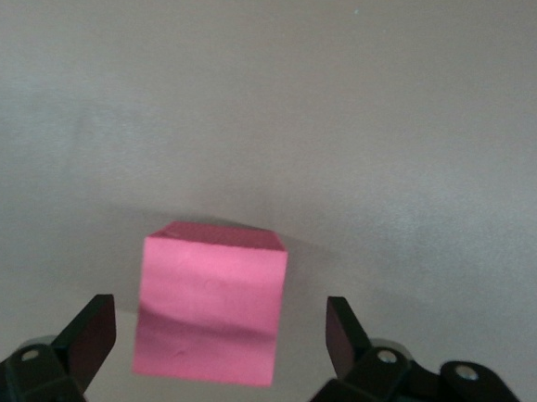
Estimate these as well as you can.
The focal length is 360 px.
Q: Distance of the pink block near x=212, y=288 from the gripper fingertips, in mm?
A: roughly 23 mm
